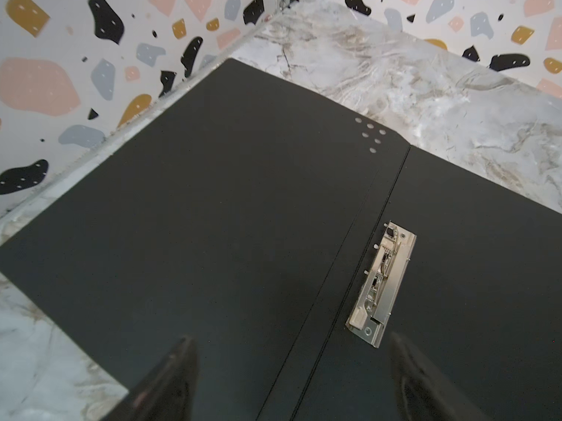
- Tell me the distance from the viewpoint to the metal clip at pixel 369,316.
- 18.9 cm
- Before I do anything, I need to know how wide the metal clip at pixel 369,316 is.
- 2.7 cm
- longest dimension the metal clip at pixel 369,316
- 9.6 cm
